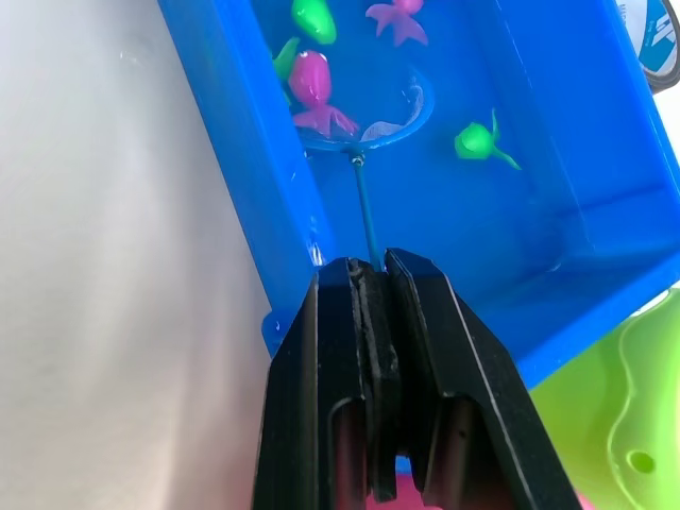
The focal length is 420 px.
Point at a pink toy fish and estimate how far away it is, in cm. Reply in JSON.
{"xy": [310, 77], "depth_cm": 17.1}
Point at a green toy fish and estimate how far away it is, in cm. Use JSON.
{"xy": [284, 61], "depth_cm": 17.5}
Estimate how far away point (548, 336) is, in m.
0.150
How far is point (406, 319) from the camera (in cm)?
6.9
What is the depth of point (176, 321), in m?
0.164
